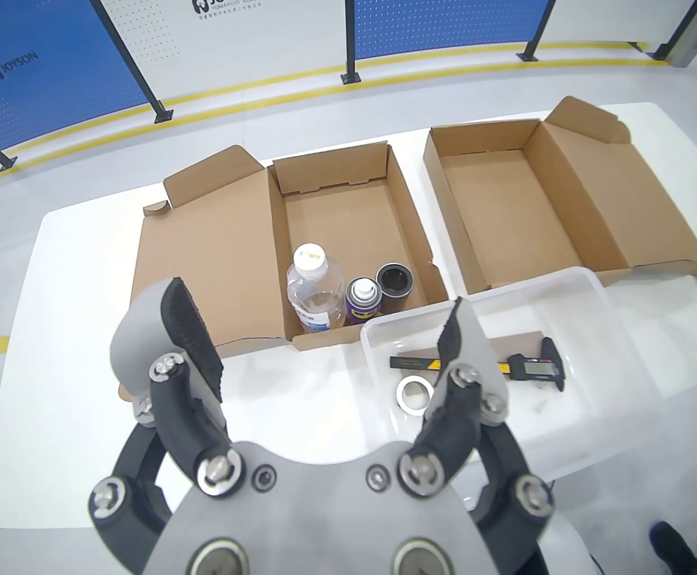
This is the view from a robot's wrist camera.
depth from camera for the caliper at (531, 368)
around 36.6 cm
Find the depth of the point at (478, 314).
around 40.6 cm
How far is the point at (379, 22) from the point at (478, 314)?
around 232.4 cm
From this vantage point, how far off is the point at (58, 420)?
around 35.1 cm
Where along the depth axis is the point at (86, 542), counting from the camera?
around 83.0 cm
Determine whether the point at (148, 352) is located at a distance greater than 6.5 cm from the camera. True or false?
true
